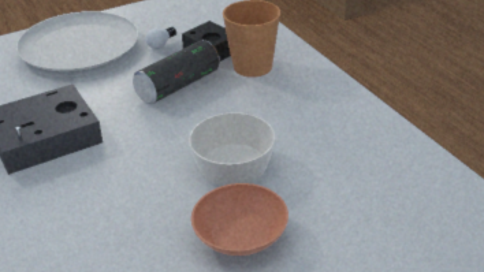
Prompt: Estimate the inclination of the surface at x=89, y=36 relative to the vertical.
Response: 90 degrees.

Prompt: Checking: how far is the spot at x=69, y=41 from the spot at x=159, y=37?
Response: 16.2 cm.

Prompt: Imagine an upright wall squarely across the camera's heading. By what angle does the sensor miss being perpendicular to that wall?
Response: 53 degrees.

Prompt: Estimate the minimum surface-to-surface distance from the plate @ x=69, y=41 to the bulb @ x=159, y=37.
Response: 1.4 cm.

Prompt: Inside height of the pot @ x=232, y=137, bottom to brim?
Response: 4.3 cm.

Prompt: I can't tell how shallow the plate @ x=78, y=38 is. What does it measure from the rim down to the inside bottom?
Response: 1.4 cm.

